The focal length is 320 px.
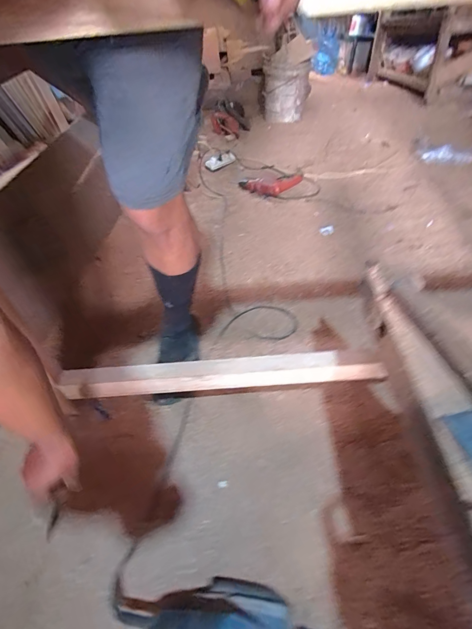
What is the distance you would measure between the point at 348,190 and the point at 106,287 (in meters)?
1.209

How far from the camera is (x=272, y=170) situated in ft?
5.594

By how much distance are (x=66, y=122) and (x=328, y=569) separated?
6.785ft

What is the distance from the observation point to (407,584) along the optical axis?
49.1 centimetres

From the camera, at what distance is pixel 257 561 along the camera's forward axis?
0.545 meters

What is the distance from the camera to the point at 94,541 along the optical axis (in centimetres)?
60.2

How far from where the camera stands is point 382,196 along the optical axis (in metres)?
1.479

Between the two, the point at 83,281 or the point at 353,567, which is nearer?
the point at 353,567

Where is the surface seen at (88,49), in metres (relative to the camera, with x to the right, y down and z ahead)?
(-0.187, -0.336, 0.412)

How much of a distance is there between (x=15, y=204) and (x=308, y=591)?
44.58 inches

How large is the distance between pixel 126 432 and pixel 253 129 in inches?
86.30

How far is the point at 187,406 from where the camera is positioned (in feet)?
2.559

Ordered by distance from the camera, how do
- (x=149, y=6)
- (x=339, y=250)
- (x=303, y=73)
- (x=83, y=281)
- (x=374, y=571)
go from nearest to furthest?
(x=149, y=6), (x=374, y=571), (x=83, y=281), (x=339, y=250), (x=303, y=73)

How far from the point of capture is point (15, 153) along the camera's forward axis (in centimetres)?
142.1

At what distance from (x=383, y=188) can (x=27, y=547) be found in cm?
175.0

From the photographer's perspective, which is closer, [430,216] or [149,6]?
[149,6]

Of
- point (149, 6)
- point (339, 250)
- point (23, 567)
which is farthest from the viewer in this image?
point (339, 250)

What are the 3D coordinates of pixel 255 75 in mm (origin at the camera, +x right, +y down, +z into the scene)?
(130, -1612, 2188)

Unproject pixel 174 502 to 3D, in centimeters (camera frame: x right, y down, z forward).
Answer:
(-12.2, 37.1, 64.0)

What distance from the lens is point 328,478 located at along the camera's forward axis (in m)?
0.628

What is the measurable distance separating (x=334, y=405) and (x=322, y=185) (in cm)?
115.6

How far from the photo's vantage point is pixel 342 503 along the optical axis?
0.594 m

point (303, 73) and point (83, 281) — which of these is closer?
point (83, 281)
